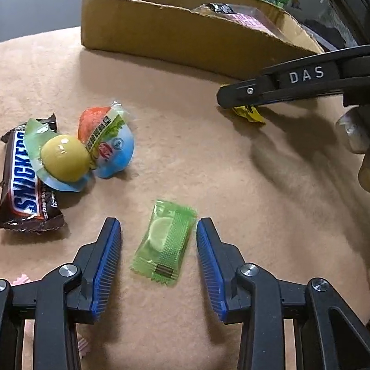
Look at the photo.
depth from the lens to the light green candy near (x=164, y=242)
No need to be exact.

0.12 m or so.

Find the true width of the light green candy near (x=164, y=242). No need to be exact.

Somewhere near 0.02 m.

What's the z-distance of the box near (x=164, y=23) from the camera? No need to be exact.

I'd estimate 0.19 m.

